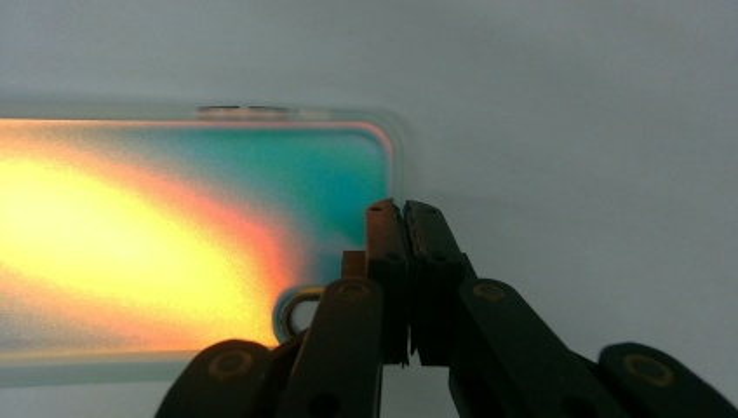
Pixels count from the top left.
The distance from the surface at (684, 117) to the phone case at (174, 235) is 6.1 inches.
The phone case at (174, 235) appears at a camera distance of 4.3 inches.
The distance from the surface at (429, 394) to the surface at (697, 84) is 4.9 inches.
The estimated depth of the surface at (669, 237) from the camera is 4.6 inches.
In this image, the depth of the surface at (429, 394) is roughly 4.7 inches.
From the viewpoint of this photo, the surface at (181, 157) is 4.2 inches away.
